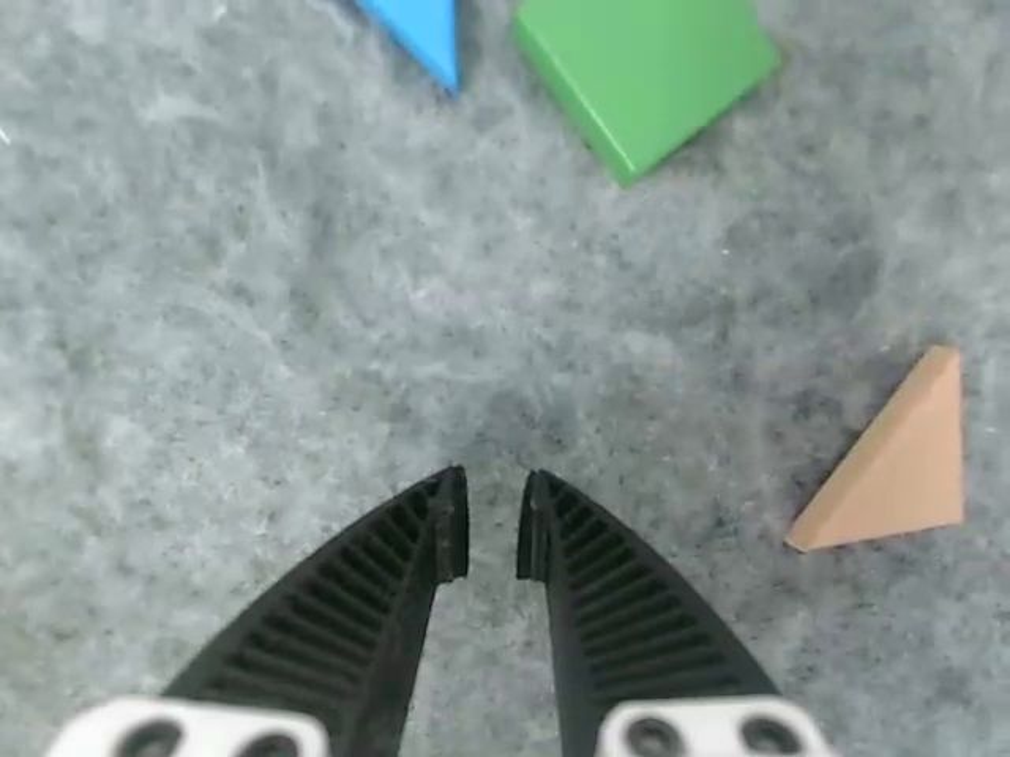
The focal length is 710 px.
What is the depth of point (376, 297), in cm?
13.1
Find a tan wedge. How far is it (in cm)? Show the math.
Pixel: (892, 458)
Edges: (860, 437), (964, 517)
Span in pixels = √((964 − 860)² + (517 − 437)²) = 131 px
Physical span ≈ 2.5 cm
Distance from the camera = focal length × physical span / span in pixels = 710 × 2.5 / 131 = 13.5 cm
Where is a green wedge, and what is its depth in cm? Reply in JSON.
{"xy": [647, 65], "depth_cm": 12.4}
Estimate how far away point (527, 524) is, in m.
0.121
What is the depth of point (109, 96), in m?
0.123
